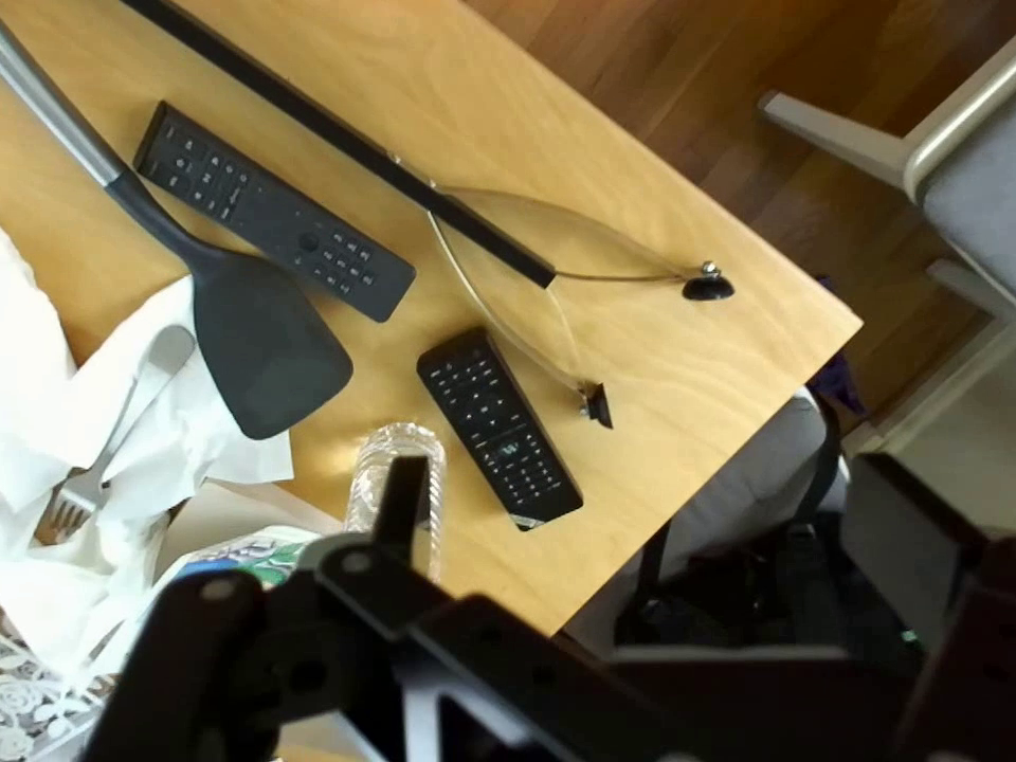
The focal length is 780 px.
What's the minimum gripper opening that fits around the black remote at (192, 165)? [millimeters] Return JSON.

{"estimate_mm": 44}

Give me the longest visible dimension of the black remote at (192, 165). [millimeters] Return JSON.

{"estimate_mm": 178}

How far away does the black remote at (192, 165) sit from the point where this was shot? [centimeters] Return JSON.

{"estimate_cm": 46.5}

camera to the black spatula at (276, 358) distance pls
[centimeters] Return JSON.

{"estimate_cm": 50.9}

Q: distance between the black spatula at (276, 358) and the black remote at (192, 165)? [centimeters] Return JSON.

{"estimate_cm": 12.8}

